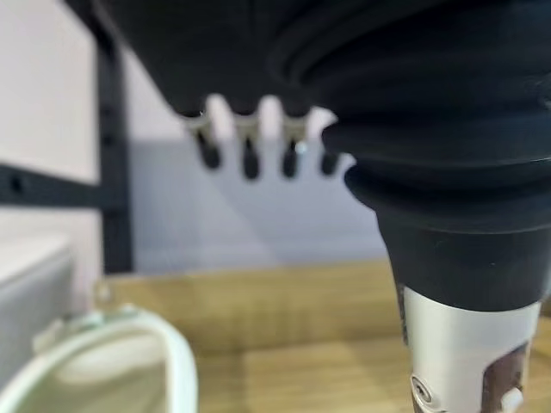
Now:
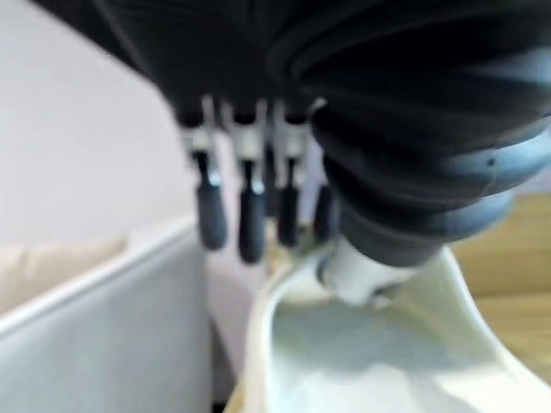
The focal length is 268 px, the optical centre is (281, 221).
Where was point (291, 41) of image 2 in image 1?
on the gripper
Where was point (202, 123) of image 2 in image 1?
on the gripper
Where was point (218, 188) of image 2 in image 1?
moved
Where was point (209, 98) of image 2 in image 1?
on the gripper
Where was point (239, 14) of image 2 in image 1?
on the gripper
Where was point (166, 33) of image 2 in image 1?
on the gripper
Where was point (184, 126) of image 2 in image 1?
on the gripper
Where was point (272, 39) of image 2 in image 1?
on the gripper
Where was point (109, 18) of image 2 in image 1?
on the gripper
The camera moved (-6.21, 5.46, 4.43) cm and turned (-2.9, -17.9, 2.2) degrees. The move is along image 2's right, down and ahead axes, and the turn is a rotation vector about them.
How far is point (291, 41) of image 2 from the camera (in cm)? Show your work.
In image 1: it moves with the camera, so can't triangulate
Depth by eye: about 6.1 cm
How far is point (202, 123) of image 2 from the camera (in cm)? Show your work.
In image 1: it moves with the camera, so can't triangulate
Depth by eye: about 11.7 cm
